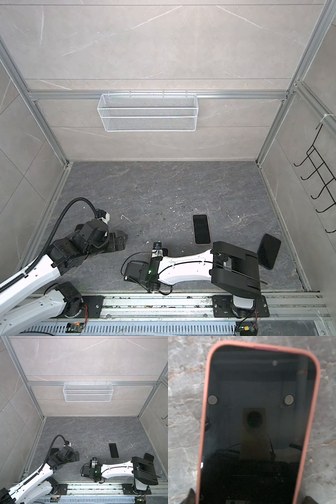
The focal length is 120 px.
Q1. How far should the end effector advance along its axis to be level with the pink phone case near (310, 420), in centimetres?
A1. 2.2

Q2. How much should the hand move up or down, in its own frame, to line up with the pink phone case near (310, 420), in centimetres?
A2. 5.6 up

Q3. Should the hand be moved left or right to match up with the pink phone case near (310, 420)?
A3. right

